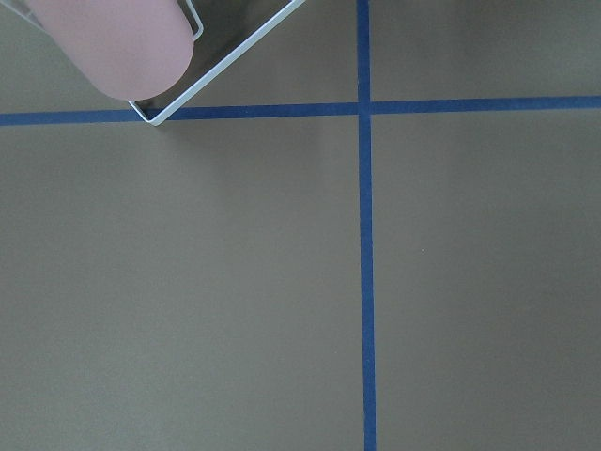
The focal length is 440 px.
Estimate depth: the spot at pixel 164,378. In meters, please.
0.364 m.

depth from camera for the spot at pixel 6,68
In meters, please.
0.359 m.

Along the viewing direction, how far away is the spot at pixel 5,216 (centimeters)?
36.5 cm.

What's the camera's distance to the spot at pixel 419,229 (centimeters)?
35.2 cm.

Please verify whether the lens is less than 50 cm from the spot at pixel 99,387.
Yes.

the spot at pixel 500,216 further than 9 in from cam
Yes.

